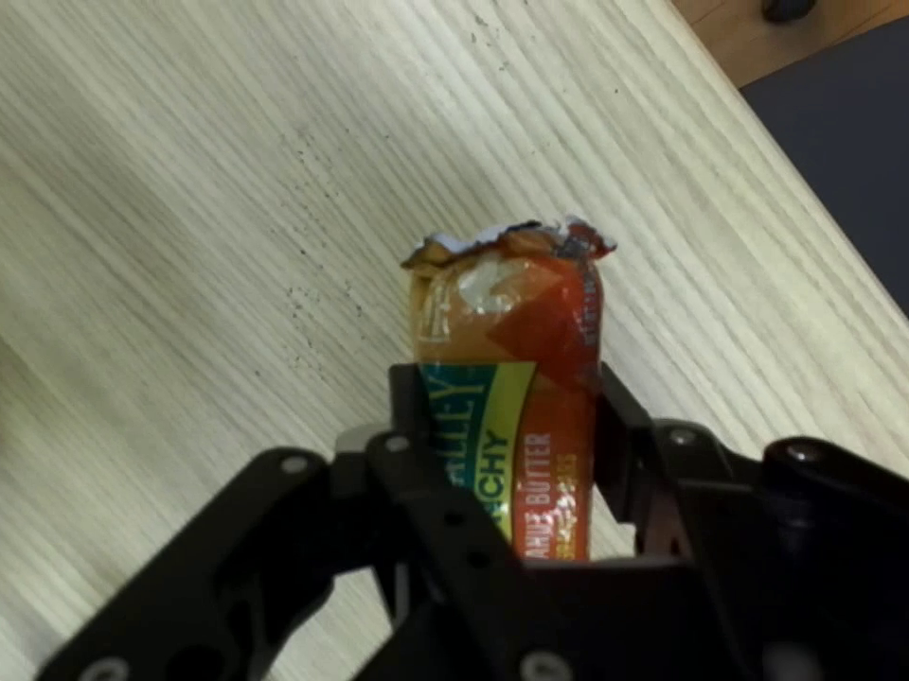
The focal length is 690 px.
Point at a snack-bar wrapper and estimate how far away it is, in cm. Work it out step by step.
Location: (505, 289)
Edges: (422, 377), (596, 392)
Apparent span = √((596 - 422)² + (392 - 377)²) = 175 px
Physical span ≈ 3.7 cm
Distance = focal length × physical span / apparent span = 690 × 3.7 / 175 = 14.6 cm
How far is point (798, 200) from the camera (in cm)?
22.0
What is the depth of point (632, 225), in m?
0.225
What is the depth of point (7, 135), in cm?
23.0
